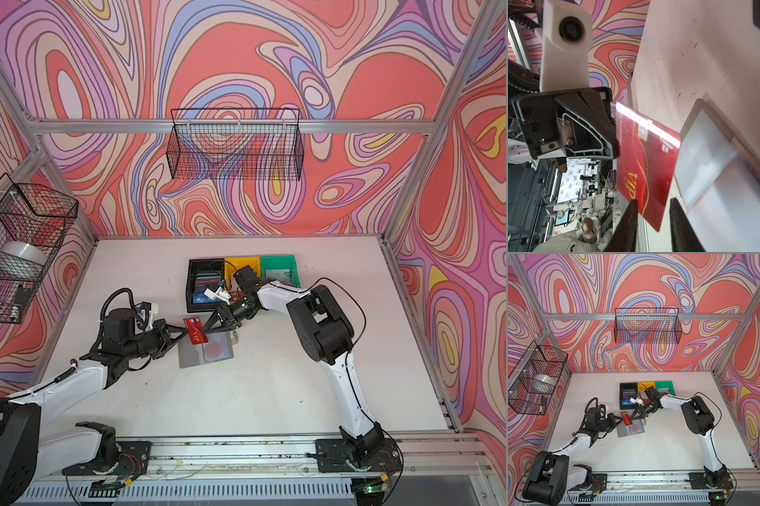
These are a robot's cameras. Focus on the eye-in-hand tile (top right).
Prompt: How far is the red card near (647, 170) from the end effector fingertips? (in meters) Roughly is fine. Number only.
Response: 0.02

